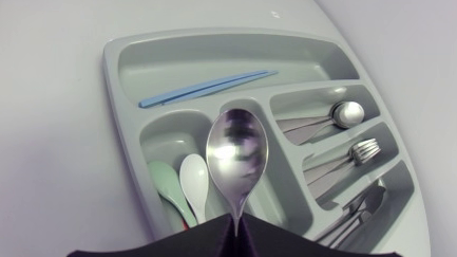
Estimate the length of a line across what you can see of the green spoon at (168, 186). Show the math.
Real span: about 5.0 cm
Opposite edges: (157, 161), (183, 220)
Span in the image = sqrt((183 - 157)^2 + (220 - 161)^2) = 64 px
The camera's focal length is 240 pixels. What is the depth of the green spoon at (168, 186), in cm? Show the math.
Depth = focal length * real span / span in the image = 240 * 5.0 / 64 = 18.8 cm
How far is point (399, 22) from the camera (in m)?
0.424
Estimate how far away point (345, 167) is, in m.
0.296
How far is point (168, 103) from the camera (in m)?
0.208
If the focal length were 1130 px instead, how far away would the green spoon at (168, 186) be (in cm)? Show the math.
Depth = focal length * real span / span in the image = 1130 * 5.0 / 64 = 88.3 cm
